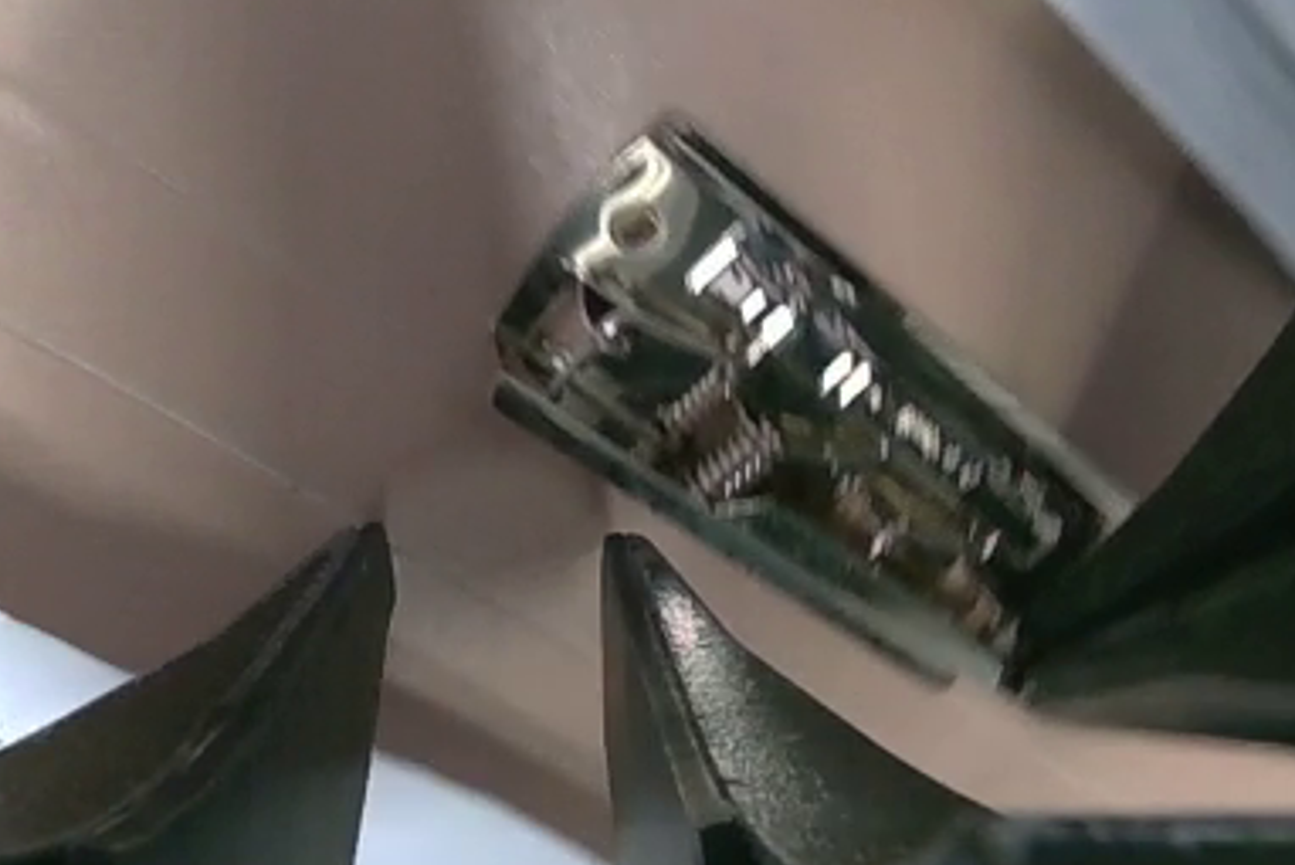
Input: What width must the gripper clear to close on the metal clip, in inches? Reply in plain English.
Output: In reality, the metal clip is 1.4 inches wide.
